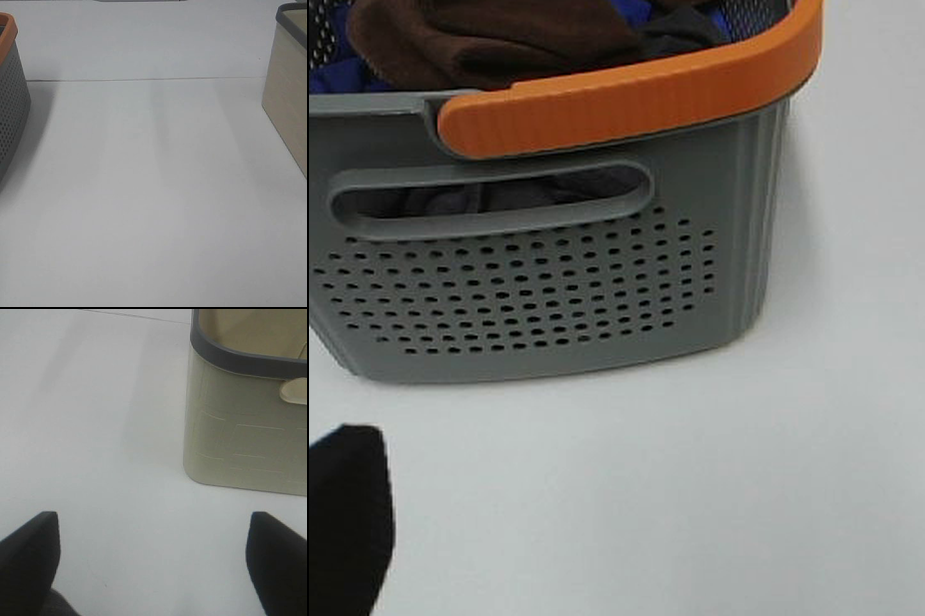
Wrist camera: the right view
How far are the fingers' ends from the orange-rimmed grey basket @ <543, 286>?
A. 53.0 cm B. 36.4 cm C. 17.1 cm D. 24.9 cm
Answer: D. 24.9 cm
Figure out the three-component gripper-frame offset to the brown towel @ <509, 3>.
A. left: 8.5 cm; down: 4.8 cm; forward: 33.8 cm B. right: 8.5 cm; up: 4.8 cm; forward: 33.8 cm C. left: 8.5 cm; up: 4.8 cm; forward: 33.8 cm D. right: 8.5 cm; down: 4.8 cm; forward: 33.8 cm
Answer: C. left: 8.5 cm; up: 4.8 cm; forward: 33.8 cm
